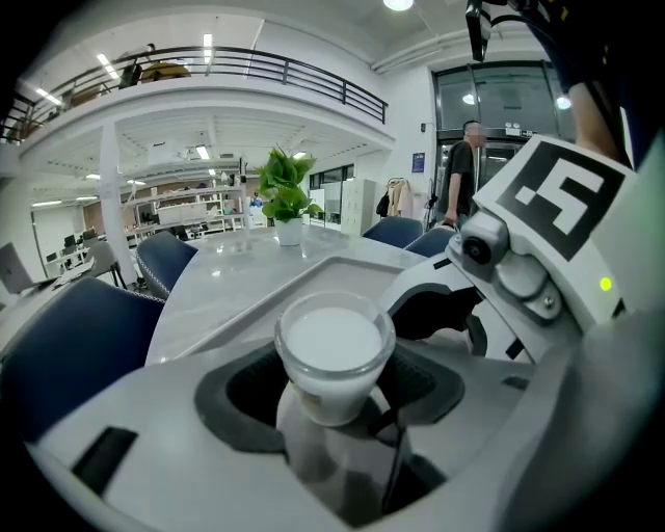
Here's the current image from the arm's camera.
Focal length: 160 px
Given pixel (313, 148) and pixel (258, 139), the farther one from the lens is pixel (313, 148).
Pixel (327, 134) has a depth from the camera of 329 cm.
Between pixel (358, 228) and pixel (338, 277), the nearer to the camera turns out to be pixel (338, 277).
The depth of pixel (338, 129) is 254 cm.
From the lens, pixel (326, 209) is about 591 cm away.
